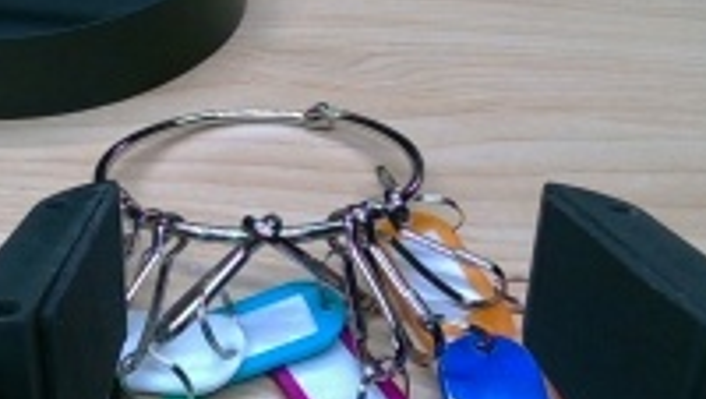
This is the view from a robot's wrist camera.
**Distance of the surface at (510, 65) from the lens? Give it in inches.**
10.8

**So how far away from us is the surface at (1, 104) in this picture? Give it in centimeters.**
24.0

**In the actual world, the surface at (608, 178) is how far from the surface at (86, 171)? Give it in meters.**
0.153

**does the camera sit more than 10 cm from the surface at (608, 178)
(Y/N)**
Y

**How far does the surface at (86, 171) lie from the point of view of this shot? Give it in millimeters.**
225

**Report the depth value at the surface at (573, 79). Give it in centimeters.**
26.8

